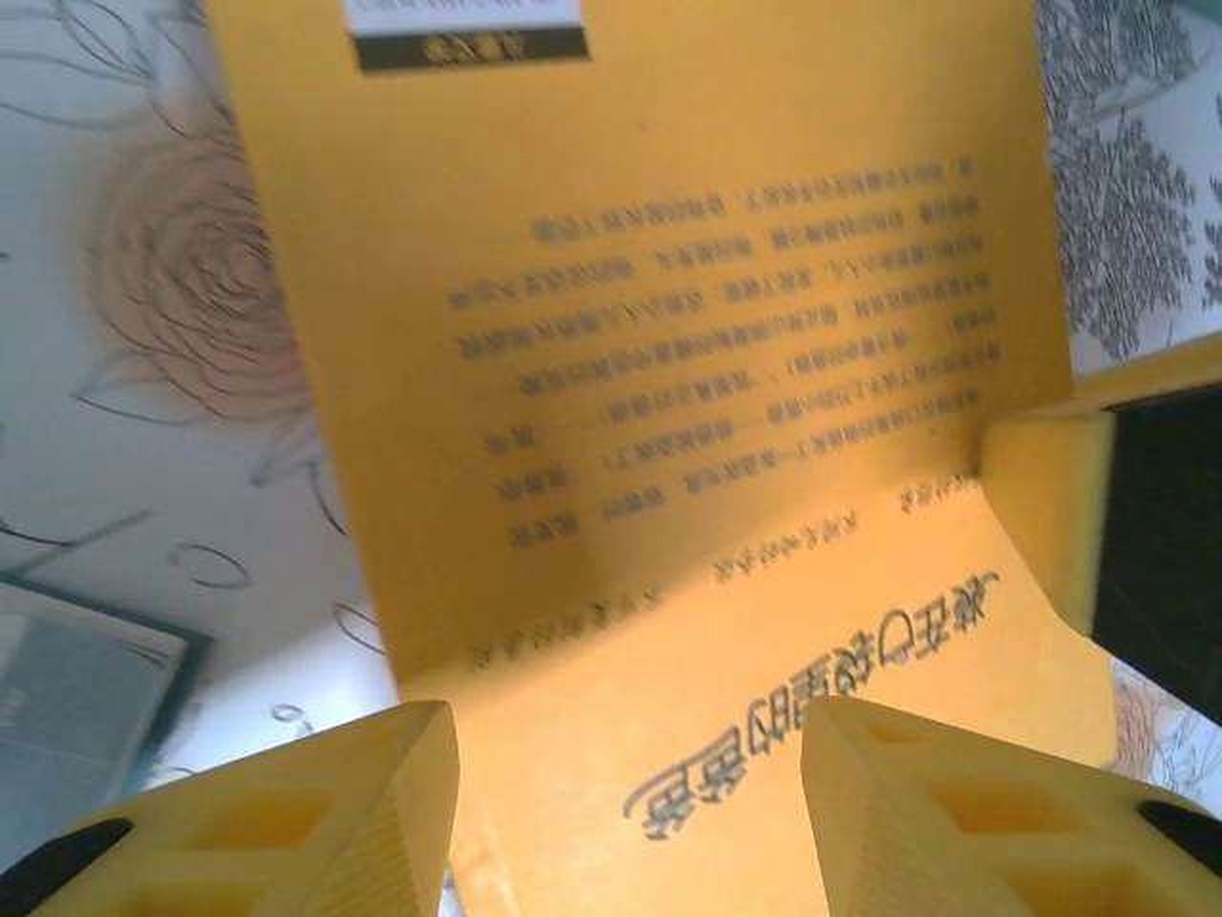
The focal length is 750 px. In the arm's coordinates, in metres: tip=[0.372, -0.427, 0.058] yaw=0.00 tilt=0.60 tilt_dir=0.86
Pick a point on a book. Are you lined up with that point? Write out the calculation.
Book: at (650, 383)
Going straight down, the gripper lands at: (568, 680)
Offset right in the image ≈ 0.013 m
Offset up in the image ≈ 0.046 m
Image right, in the arm's axes = (cos(yaw), sin(yaw)) = (cos(0.00), sin(0.00)) = (1.000, 0.000)
Image up, in the arm's axes = (-sin(yaw), cos(yaw)) = (0.000, 1.000)
Move = offset right · image right + offset up · image up = 0.013 · (1.000, 0.000) + 0.046 · (0.000, 1.000) = (0.013, 0.046) m
Goal = tip + move = (0.372, -0.427) + (0.013, 0.046) = (0.385, -0.381) m
Length of the move = √(0.013² + 0.046²) = 0.048 m
Lined up (within 0.02 m)? 0.048 ≥ 0.02, so no
